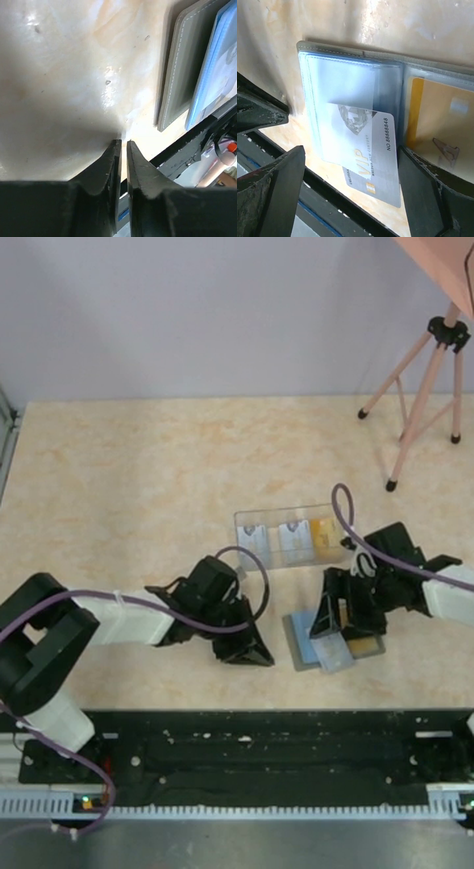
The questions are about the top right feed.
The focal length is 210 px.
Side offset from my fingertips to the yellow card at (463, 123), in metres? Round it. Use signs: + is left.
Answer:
-0.06
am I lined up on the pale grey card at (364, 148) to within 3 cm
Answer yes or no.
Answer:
Yes
